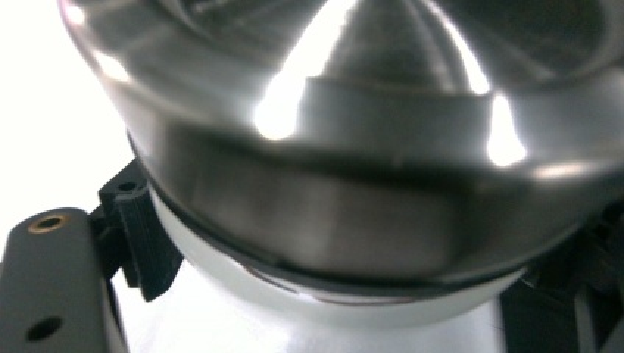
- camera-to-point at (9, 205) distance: 21.7 centimeters.
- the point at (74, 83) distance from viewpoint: 29.8 centimeters.
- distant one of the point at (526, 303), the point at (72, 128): The point at (72, 128).
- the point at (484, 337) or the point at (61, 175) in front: The point at (484, 337).
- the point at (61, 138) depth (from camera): 25.6 centimeters.
